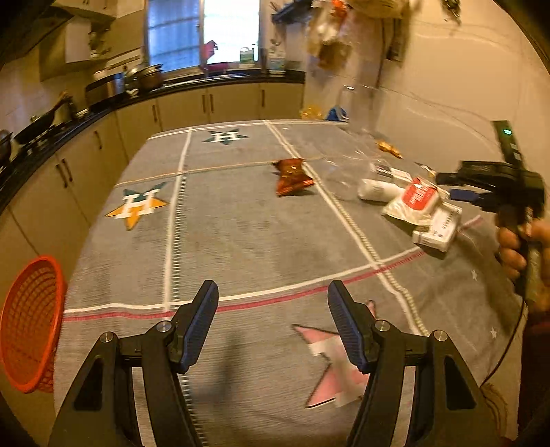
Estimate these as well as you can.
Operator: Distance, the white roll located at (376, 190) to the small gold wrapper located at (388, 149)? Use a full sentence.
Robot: Measured point to point, the white roll located at (376, 190) and the small gold wrapper located at (388, 149) are 26.5 centimeters apart.
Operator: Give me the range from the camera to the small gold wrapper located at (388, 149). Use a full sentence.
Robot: The small gold wrapper located at (388, 149) has a depth from the camera of 44.1 centimeters.
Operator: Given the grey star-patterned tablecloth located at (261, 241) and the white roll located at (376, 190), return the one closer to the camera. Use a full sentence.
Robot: When the grey star-patterned tablecloth located at (261, 241) and the white roll located at (376, 190) are compared by distance to the camera, the closer is the grey star-patterned tablecloth.
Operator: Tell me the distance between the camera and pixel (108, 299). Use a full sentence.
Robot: As far as I can tell, pixel (108, 299) is 15.0 centimeters from the camera.
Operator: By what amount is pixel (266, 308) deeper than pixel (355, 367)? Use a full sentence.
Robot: The front-to-back separation from pixel (355, 367) back to pixel (266, 308) is 3.8 centimeters.
